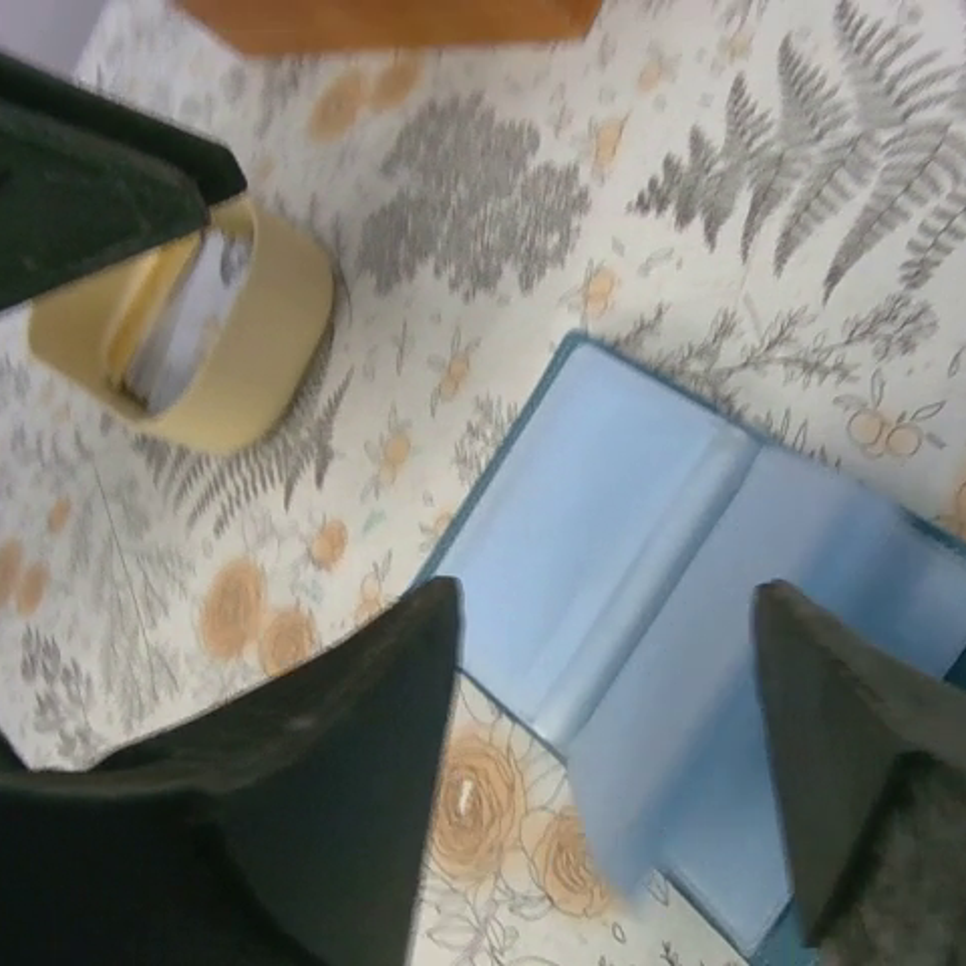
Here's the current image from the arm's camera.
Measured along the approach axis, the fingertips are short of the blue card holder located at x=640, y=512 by 6.2 cm.
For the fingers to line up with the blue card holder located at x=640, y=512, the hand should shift 0.9 cm to the right.
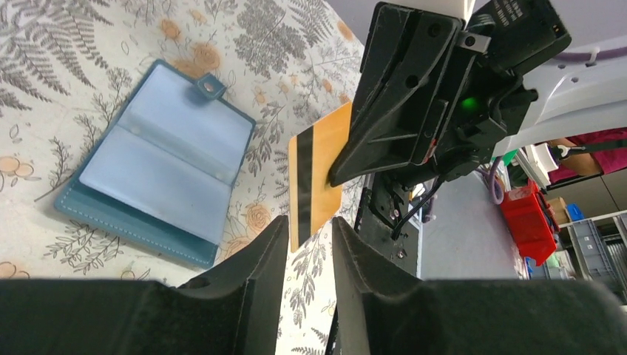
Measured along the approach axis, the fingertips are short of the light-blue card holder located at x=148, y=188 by 4.9 cm.
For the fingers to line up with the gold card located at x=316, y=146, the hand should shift 0.3 cm to the right.
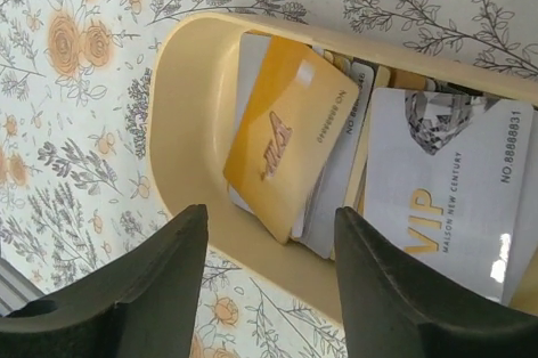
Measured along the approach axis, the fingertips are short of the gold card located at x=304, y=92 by 7.0 cm.
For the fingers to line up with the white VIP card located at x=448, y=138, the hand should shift 6.1 cm to the right.
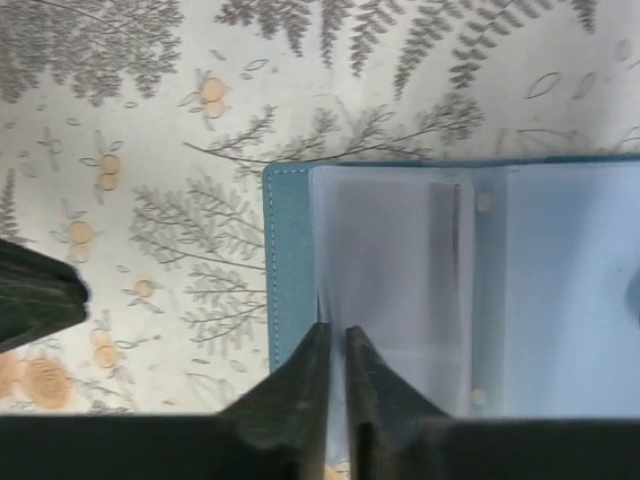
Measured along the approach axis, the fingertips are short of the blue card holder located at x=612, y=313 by 1.7 cm.
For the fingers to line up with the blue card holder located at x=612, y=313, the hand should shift 9.6 cm to the right.
